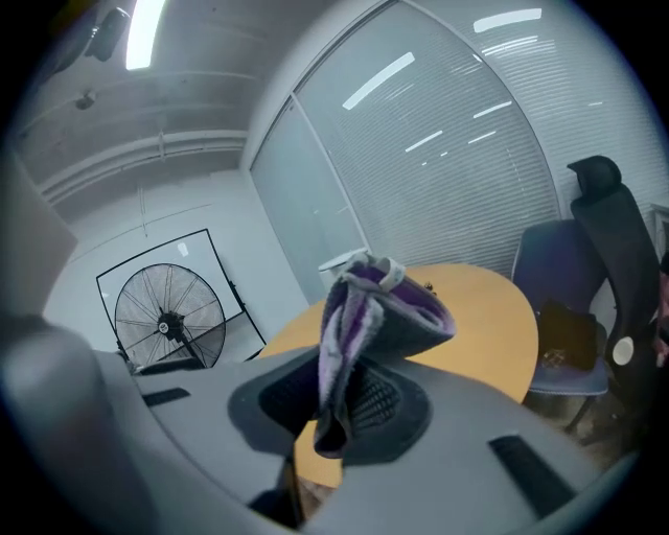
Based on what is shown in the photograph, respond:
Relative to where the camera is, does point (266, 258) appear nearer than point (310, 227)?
No

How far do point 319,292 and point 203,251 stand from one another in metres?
1.205

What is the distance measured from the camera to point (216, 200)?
4.999 ft

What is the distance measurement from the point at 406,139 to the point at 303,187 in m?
0.850

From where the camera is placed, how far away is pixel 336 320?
7.7 centimetres

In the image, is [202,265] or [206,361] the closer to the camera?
[206,361]

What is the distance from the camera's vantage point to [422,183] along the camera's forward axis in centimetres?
69.4

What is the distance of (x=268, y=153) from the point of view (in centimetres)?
132.4

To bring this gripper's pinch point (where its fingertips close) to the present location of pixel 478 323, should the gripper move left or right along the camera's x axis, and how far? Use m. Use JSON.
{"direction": "right", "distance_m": 0.361}

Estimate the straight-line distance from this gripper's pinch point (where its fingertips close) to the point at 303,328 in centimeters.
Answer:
68.2

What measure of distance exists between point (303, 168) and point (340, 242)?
2.225 feet

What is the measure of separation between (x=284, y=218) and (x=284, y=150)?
648 mm

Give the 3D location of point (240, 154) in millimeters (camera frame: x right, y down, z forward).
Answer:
(-1253, -1488, 1637)

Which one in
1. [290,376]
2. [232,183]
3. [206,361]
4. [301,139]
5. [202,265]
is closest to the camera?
[290,376]

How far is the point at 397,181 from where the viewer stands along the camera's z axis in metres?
0.771

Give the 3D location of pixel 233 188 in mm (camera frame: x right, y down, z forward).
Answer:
(-1271, -972, 1646)

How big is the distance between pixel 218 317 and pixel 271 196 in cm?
127.5

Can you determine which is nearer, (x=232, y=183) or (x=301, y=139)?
(x=301, y=139)

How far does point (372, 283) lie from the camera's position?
0.079 meters

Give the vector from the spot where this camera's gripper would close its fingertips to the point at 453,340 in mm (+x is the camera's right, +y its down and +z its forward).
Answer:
(283, 120, 196)

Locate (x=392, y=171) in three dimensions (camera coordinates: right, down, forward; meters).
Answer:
(0.311, -0.523, 0.767)

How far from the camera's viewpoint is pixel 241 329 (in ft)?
4.574

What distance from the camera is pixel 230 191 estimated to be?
5.318ft

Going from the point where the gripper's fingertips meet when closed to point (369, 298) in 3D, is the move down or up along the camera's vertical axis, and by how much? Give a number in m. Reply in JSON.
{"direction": "up", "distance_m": 0.038}

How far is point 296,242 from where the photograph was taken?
1.559 meters

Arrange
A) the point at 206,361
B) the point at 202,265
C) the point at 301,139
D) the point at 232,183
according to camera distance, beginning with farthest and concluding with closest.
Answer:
the point at 232,183
the point at 202,265
the point at 301,139
the point at 206,361

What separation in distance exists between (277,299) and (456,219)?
5.724 feet
